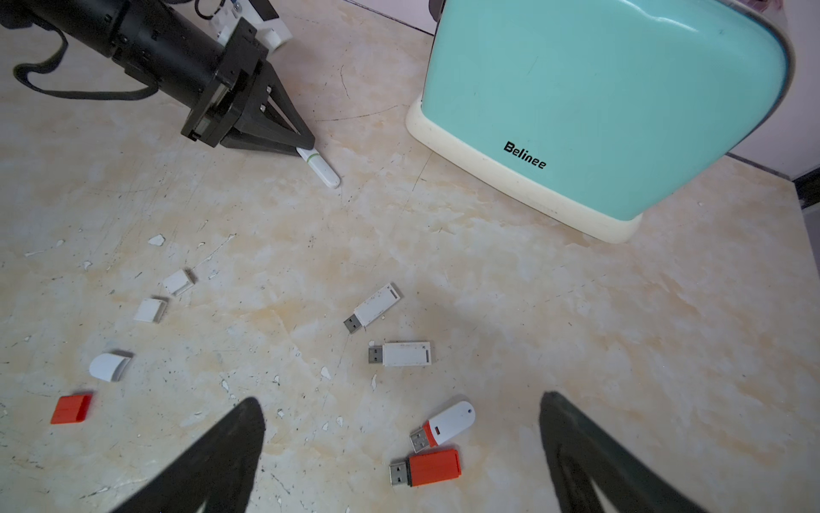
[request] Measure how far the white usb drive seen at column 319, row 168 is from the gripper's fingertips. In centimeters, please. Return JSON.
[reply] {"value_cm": 26.9}
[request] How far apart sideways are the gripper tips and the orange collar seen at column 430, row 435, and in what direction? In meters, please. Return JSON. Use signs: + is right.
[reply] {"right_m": 0.022}
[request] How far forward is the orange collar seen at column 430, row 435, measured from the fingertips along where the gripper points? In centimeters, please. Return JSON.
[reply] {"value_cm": 7.7}
